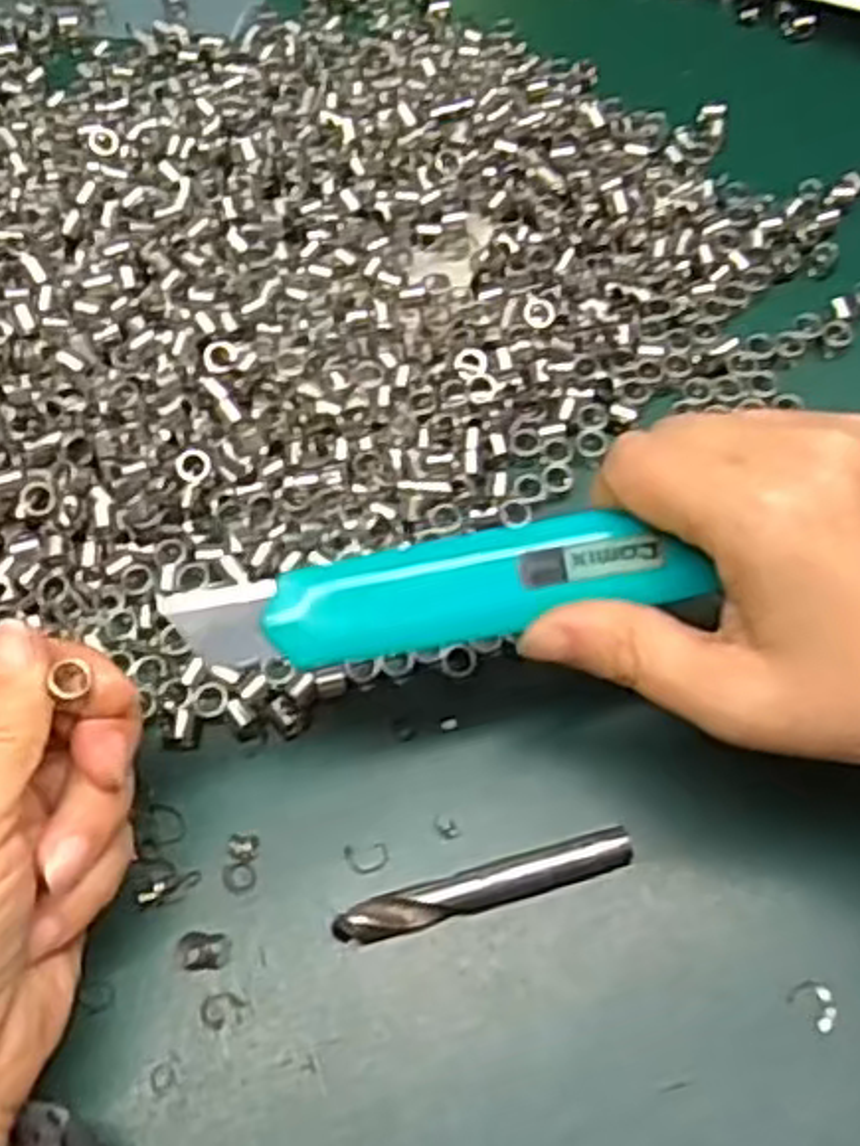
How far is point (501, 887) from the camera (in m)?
0.29
